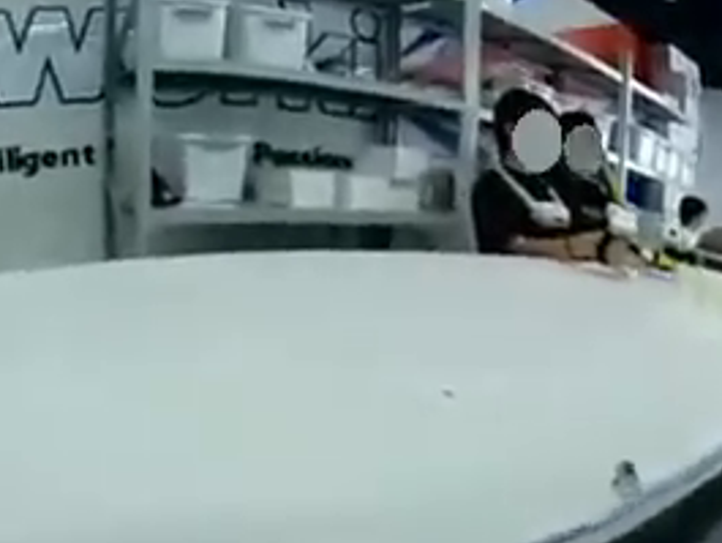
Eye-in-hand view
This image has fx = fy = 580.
what is distance of the metal shelving rack at (281, 99) to the camera
Answer:
~2.8 metres
Which is the far one, the white table at (148, 451) or the surface at (644, 167)?
Answer:
the surface at (644, 167)
I want to know how far the surface at (20, 227) is from the camera.
Answer:
~2.1 metres
So how far away from us is the surface at (603, 20) in this picture?
Answer:
~4.2 metres
Say the depth of the surface at (189, 252).
Answer:
~2.5 metres
